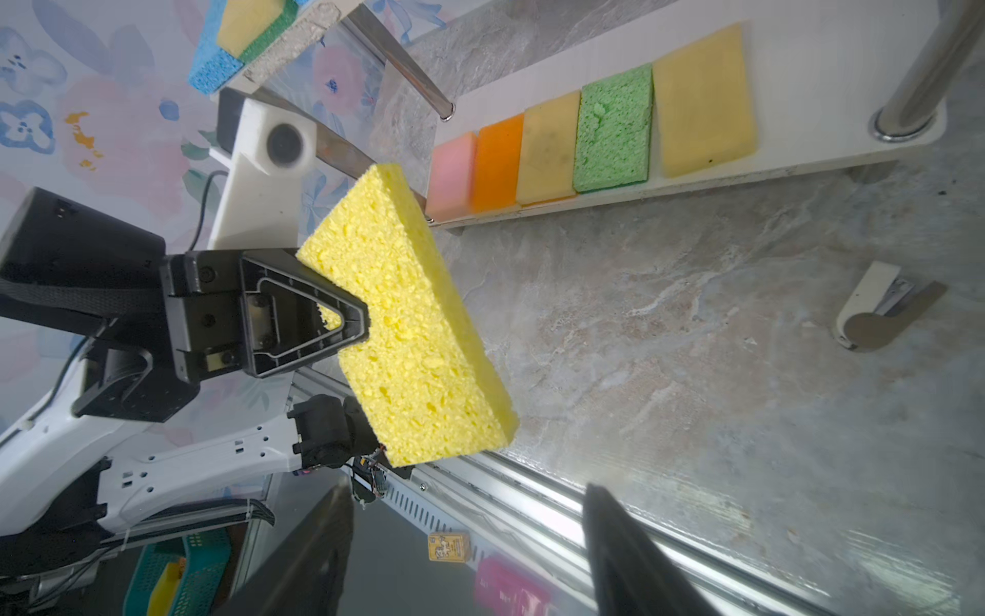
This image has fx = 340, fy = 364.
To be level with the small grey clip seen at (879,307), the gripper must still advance 18.1 centimetres.
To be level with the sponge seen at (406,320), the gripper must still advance 7.0 centimetres.
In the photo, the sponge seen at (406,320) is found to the left of the gripper.
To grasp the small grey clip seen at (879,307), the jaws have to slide right.
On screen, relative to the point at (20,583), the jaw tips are higher.
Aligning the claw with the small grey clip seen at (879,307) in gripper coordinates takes 31.6 centimetres to the right and 3.1 centimetres down.
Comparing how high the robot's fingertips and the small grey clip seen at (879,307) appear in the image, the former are lower.
